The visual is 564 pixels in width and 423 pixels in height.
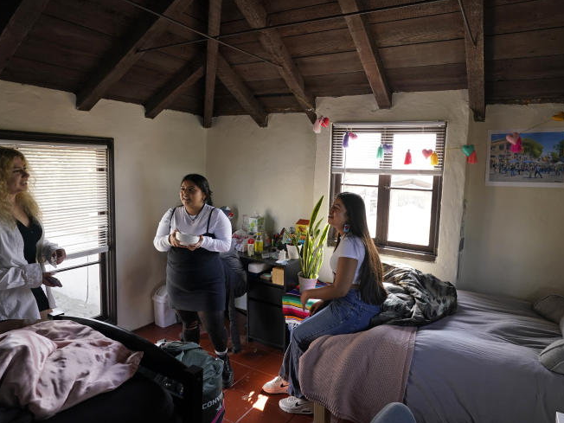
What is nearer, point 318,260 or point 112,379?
point 112,379

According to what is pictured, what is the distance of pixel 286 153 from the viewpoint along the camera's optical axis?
4042 mm

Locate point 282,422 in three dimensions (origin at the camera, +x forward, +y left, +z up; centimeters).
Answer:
(265, -1, -142)

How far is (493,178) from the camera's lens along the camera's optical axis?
121 inches

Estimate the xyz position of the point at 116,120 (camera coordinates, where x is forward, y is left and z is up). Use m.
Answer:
(3.68, 1.52, 0.84)

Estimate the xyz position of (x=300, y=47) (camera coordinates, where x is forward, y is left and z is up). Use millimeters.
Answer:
(3088, -155, 1318)

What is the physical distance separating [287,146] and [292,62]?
98 cm

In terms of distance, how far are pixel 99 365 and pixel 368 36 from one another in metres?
2.51

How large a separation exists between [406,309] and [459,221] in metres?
1.02

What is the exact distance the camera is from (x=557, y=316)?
2.54 meters

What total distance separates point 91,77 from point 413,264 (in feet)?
10.1

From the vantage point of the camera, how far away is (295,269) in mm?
3599

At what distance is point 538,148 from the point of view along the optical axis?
9.40ft

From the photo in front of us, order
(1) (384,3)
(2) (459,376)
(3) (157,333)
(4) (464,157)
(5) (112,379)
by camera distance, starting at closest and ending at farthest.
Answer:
(5) (112,379), (2) (459,376), (1) (384,3), (4) (464,157), (3) (157,333)

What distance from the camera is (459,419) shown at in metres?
1.98

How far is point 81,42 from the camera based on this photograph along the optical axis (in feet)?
9.34

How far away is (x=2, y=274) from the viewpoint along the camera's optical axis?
2181mm

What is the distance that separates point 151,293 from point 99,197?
1154 millimetres

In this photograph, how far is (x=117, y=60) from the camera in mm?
2934

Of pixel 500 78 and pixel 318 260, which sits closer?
pixel 500 78

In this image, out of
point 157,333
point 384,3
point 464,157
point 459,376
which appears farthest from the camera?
point 157,333

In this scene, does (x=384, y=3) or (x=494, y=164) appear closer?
(x=384, y=3)

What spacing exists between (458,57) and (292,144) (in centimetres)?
178
